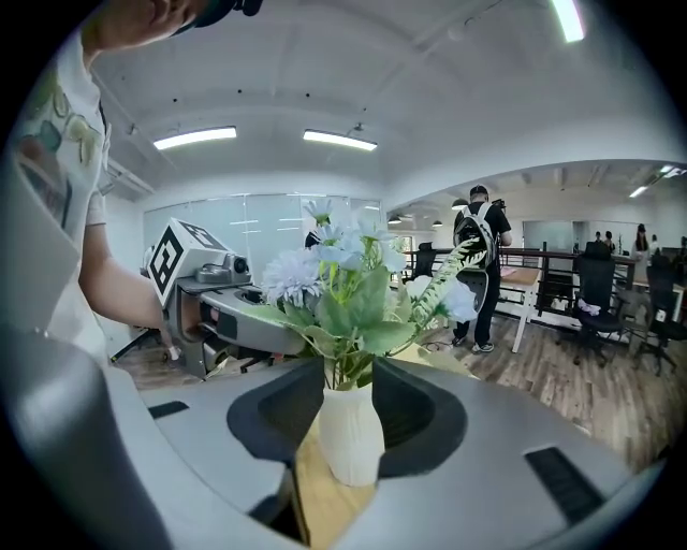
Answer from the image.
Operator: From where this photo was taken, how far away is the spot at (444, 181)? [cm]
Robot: Close to 268.9 cm.
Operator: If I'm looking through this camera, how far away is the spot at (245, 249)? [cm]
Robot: Around 298.6 cm.
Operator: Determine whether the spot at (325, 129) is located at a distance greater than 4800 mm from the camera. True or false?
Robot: False.
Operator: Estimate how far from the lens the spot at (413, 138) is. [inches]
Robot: Somewhere near 116.7 in.
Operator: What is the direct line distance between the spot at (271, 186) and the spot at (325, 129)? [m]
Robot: About 1.689 m apart.
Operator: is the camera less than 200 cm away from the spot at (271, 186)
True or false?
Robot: False.
